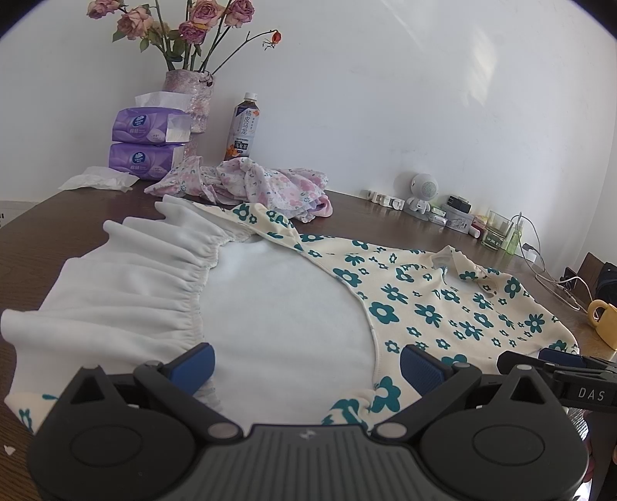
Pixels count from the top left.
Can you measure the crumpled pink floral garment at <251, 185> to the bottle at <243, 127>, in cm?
about 29.3 cm

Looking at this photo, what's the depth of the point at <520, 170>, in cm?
about 83.2 cm

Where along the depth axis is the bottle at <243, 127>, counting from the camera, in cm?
about 60.3 cm

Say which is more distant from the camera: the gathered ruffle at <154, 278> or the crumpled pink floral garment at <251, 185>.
the crumpled pink floral garment

